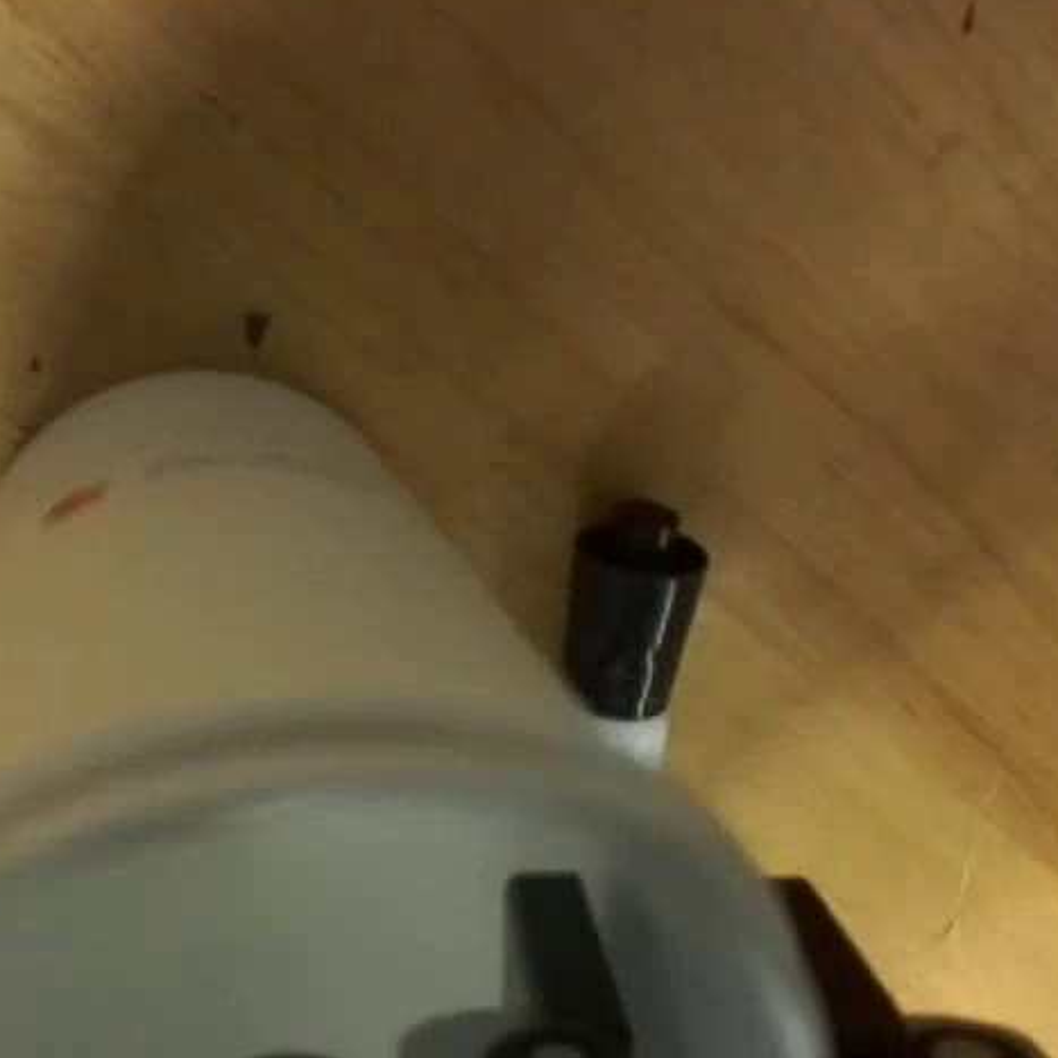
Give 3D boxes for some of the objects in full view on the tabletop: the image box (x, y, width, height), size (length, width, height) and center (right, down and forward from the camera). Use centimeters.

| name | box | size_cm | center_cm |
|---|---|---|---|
| black marker | [564, 501, 145, 265] | [3.4, 1.6, 2.0] | [1.1, 1.4, 23.3] |

